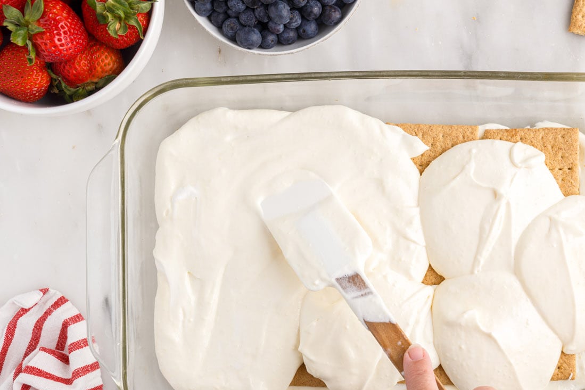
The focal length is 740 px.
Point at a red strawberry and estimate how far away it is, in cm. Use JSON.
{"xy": [87, 71], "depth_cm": 44.3}
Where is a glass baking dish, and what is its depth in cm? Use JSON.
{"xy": [409, 98], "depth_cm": 45.5}
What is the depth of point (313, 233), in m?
0.41
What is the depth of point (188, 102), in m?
0.46
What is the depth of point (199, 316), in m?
0.43
